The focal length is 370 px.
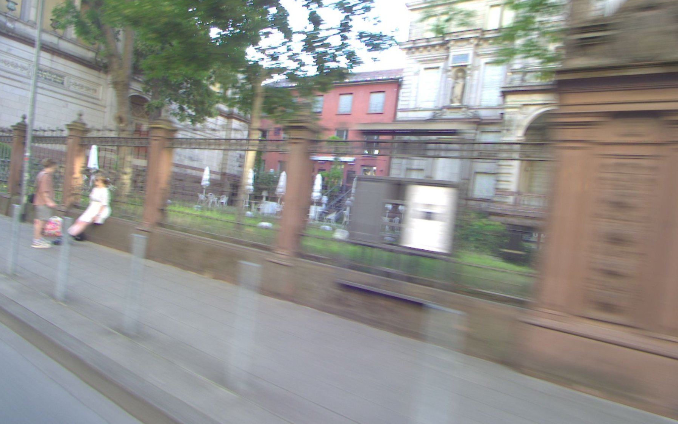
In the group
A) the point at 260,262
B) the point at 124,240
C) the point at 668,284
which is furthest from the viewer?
the point at 124,240

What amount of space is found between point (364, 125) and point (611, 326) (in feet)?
10.7

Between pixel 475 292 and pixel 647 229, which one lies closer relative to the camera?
pixel 647 229

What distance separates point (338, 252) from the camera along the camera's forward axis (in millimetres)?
5767

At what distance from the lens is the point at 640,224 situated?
3365mm

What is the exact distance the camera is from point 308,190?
557 cm

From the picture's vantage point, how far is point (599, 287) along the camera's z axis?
11.4ft

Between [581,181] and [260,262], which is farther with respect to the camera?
[260,262]

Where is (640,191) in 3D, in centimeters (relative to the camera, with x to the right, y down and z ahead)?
(273, -18, 339)

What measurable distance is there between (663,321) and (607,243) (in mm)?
740

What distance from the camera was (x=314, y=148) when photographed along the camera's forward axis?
17.7 ft

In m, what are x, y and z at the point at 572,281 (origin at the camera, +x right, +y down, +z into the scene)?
(2.21, 0.64, 3.53)

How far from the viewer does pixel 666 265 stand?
318cm

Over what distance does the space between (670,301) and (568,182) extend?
4.14 feet

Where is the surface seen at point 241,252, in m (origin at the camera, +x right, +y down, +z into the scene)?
(-1.51, 0.61, 5.79)

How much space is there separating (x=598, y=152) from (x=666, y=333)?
1.63 meters

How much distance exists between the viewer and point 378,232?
454 cm

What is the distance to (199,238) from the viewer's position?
21.0ft

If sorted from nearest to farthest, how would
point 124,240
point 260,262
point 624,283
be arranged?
point 624,283 < point 260,262 < point 124,240

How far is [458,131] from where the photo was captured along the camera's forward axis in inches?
161

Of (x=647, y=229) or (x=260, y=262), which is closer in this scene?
(x=647, y=229)

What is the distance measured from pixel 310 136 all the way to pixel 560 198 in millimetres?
3277

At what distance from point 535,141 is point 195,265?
5288 millimetres
